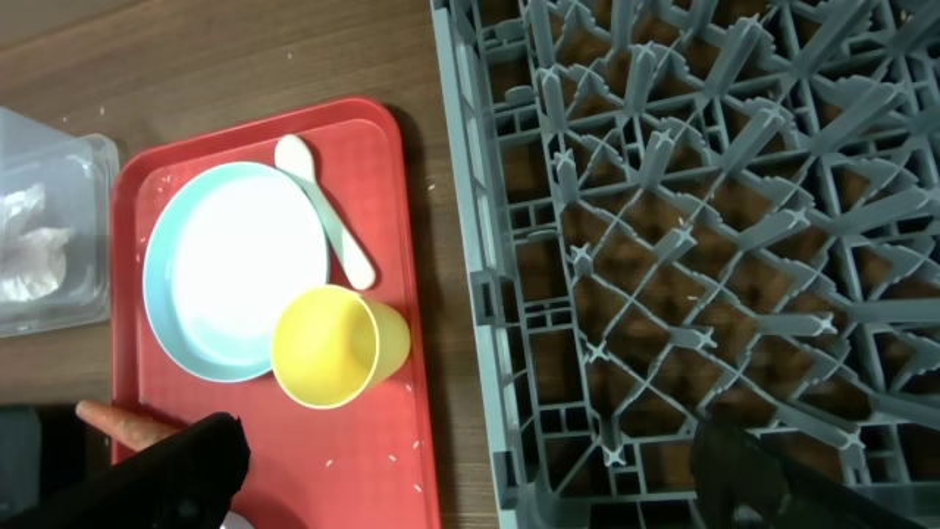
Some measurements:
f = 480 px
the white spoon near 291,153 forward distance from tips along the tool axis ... 0.333 meters.
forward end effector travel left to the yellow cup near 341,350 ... 0.229 meters.
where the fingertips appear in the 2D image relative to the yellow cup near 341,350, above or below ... Below.
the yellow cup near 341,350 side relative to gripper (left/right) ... Left.
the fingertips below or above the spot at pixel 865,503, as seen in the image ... Above.
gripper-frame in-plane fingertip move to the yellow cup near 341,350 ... Left by 0.095 meters, down by 0.139 meters.
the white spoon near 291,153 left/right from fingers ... Left by 0.149 meters.
